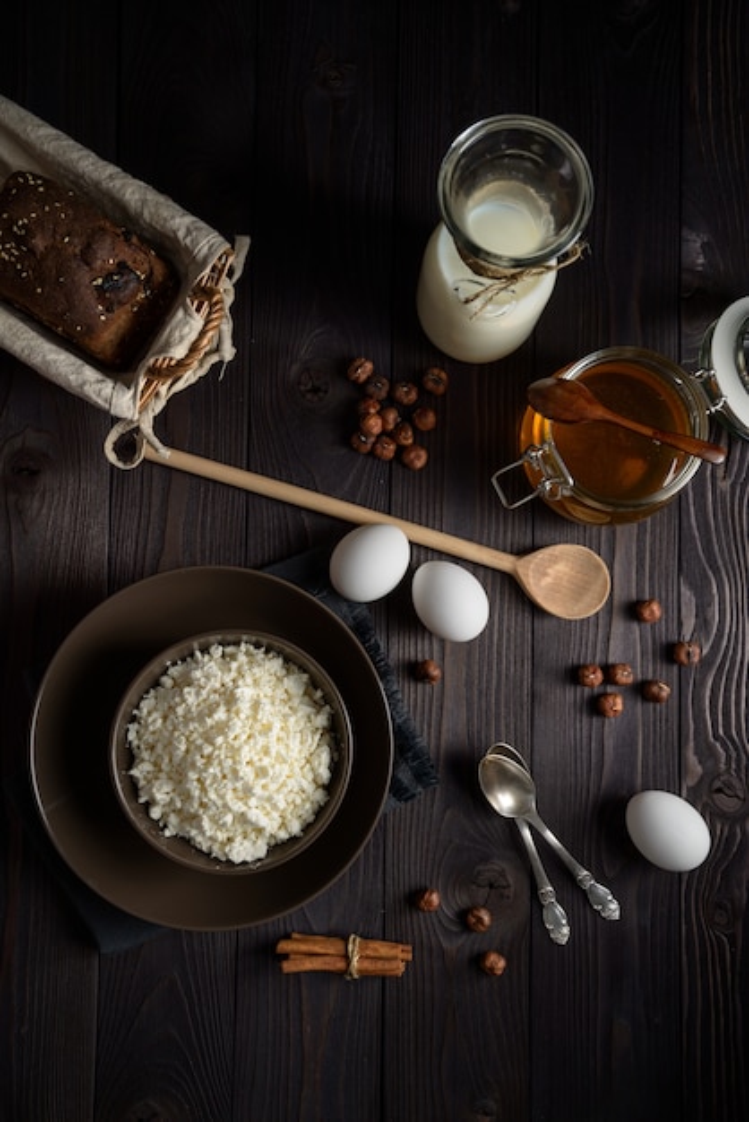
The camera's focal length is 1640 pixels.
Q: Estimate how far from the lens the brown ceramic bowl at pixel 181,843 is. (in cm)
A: 98.9 centimeters
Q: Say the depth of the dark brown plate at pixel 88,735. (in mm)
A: 1023 millimeters
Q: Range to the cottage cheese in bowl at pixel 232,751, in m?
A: 0.962 meters
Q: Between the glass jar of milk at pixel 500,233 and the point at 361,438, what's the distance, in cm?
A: 16.1 centimeters
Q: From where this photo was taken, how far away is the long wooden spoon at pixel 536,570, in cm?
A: 107.1 centimeters
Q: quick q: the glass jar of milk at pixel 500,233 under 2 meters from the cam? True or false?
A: true
